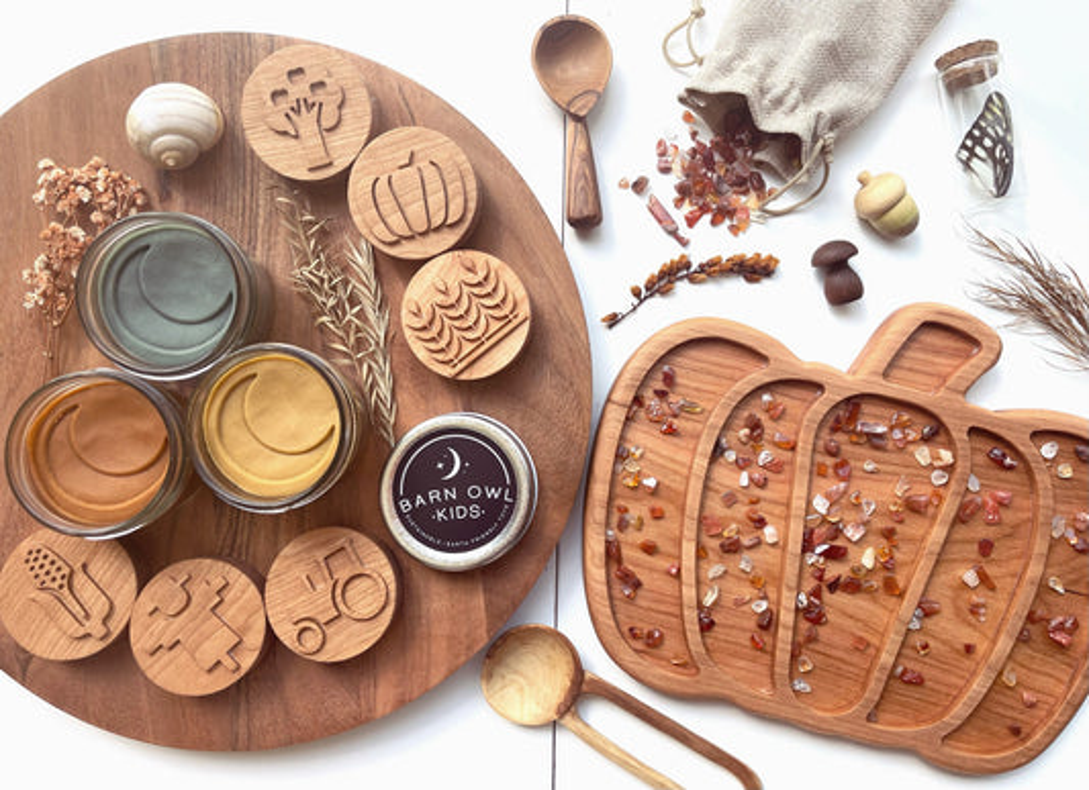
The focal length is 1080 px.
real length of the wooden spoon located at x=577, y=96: 99 millimeters.
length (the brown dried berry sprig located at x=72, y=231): 89 millimeters.
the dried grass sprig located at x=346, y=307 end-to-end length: 117 millimeters.
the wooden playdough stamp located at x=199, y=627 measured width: 61 millimeters.
